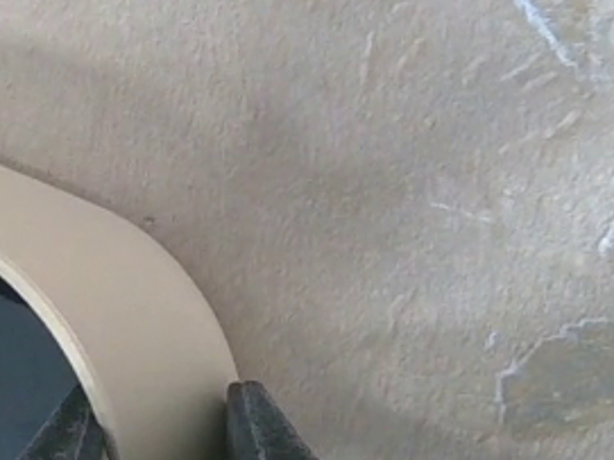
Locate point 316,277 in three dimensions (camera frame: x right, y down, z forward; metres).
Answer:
(0.001, 0.008, 0.156)

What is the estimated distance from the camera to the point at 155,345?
0.14 meters

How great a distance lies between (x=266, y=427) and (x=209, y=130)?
0.06 m

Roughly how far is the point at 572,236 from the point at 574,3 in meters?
0.03

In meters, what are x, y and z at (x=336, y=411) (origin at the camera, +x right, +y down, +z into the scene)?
(0.004, 0.029, 0.156)

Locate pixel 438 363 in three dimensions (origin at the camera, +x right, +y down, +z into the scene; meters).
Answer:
(0.019, 0.020, 0.149)

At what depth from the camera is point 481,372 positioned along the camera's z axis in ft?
0.48

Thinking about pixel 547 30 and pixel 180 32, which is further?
pixel 180 32

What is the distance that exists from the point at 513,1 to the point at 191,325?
0.07m

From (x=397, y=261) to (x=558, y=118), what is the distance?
30 millimetres

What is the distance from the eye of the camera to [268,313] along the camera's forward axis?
0.16m

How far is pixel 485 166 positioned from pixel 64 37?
7.6 cm

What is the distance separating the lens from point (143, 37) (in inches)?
6.46

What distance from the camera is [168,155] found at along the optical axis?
16.4 cm

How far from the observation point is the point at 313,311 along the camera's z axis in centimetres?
15.7

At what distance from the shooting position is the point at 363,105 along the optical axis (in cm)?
15.0

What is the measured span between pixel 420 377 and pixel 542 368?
0.059 ft

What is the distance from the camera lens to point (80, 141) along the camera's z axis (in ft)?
0.56

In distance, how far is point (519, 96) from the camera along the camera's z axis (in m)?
0.14
